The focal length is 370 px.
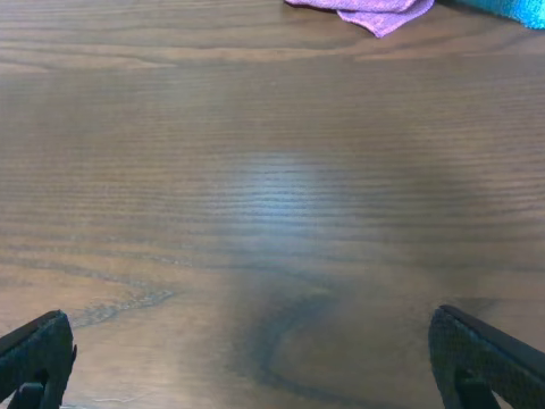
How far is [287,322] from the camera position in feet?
0.602

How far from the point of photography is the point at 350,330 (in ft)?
0.596

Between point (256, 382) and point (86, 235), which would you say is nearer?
point (256, 382)

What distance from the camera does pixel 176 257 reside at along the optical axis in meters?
0.201

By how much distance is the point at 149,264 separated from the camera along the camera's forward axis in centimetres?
20.0

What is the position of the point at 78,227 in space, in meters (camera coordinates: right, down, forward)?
(-0.116, 0.014, 0.212)

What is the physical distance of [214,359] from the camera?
0.175 meters

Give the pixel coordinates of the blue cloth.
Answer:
(536,11)

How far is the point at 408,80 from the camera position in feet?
0.872

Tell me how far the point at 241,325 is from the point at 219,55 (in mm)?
207

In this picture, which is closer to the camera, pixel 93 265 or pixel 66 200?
pixel 93 265

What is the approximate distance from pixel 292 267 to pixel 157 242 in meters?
0.078

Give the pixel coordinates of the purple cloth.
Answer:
(366, 11)

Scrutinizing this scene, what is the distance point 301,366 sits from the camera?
0.173m

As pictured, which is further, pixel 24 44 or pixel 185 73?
pixel 24 44

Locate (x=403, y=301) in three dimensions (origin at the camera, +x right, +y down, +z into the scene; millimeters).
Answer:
(64, 48, 188)

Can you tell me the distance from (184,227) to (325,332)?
9.5 cm

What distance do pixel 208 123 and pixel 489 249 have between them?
183 mm

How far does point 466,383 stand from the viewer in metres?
0.086
